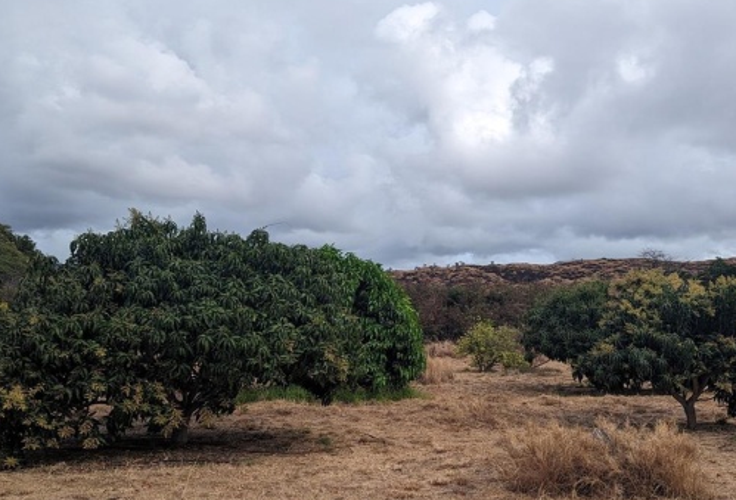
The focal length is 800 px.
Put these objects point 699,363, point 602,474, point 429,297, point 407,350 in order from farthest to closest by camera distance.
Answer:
1. point 429,297
2. point 407,350
3. point 699,363
4. point 602,474

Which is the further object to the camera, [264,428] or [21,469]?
[264,428]

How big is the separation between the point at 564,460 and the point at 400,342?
885cm

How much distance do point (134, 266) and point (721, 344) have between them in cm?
870

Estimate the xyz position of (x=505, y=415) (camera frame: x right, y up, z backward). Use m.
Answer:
(2.49, -3.00, -14.30)

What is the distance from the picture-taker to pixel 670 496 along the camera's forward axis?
7475mm

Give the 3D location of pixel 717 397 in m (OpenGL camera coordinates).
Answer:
(5.57, -2.35, -12.39)

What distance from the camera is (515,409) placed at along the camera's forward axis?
15119mm

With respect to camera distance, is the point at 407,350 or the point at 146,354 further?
the point at 407,350

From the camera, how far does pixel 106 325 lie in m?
9.19

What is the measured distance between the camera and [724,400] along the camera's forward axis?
12.6m

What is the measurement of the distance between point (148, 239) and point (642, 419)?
9110 mm

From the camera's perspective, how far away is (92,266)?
9.91 m

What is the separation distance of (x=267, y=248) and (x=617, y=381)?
25.1ft

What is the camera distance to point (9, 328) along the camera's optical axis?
9.35 meters

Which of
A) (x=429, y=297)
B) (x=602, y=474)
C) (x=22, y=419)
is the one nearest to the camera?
(x=602, y=474)

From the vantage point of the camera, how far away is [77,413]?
952cm

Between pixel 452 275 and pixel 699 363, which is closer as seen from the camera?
pixel 699 363

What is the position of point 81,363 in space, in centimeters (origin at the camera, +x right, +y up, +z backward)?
(-320, -128, -915)

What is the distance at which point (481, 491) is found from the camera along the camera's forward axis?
26.2 ft

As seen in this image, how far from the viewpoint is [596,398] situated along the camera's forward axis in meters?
17.3

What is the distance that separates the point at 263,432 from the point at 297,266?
3046mm

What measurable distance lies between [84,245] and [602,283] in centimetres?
1405
